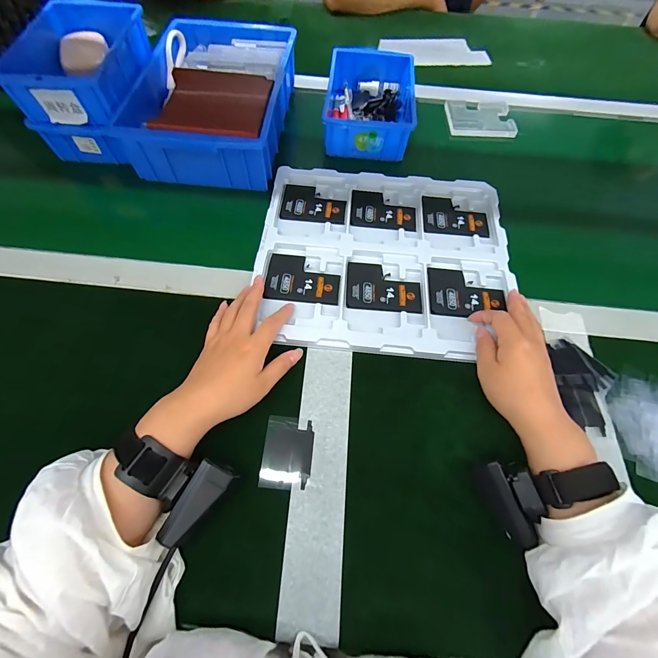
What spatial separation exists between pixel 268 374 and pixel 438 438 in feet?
0.599

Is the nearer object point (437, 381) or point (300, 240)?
point (437, 381)

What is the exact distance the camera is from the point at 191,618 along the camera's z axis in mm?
273

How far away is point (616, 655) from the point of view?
23.6 centimetres

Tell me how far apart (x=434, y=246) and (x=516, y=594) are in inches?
14.23

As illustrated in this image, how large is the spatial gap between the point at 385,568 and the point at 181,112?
596 mm

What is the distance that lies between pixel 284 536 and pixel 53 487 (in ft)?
0.613

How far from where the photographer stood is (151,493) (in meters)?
0.271

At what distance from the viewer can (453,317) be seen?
394 mm

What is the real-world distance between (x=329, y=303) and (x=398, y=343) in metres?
0.093

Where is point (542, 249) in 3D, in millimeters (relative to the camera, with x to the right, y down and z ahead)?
(469, -175, 729)

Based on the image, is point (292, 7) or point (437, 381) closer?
point (437, 381)

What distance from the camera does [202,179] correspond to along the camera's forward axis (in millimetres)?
481

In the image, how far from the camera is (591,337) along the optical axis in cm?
40.0

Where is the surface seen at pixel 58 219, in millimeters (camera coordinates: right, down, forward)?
(-510, -207, 607)

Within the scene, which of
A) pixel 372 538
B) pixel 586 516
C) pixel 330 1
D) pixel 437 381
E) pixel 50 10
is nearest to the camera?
pixel 586 516

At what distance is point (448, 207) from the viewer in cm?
47.9

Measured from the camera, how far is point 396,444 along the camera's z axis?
0.339 meters

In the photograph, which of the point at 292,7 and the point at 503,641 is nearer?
the point at 503,641

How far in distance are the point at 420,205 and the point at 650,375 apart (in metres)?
0.338

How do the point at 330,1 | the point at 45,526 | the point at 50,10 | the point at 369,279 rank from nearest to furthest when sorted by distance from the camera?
1. the point at 45,526
2. the point at 369,279
3. the point at 50,10
4. the point at 330,1

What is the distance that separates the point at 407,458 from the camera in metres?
0.333

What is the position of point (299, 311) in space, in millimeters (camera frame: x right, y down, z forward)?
(-35, -22, 390)
